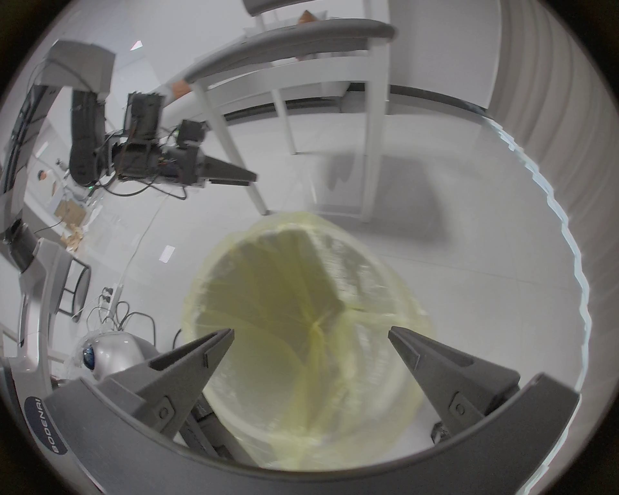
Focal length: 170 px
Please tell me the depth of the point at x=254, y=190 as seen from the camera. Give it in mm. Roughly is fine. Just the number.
472
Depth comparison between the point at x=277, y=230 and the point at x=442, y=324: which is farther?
point at x=442, y=324
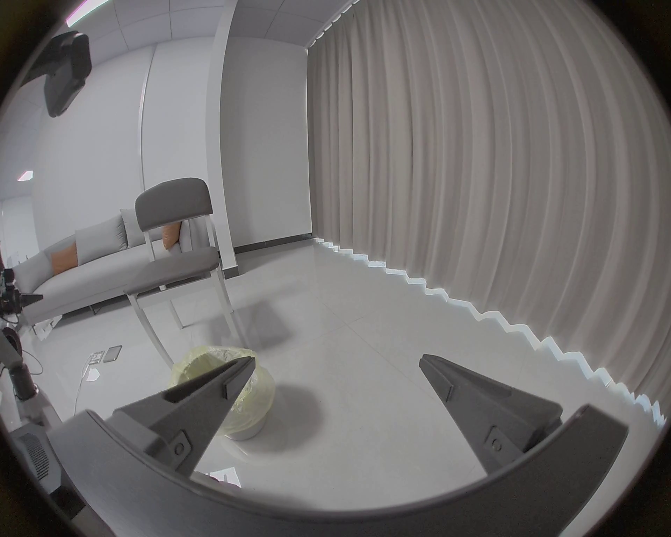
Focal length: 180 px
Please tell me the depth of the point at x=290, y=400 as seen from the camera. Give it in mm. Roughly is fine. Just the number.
545
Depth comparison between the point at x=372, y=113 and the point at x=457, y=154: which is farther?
point at x=372, y=113
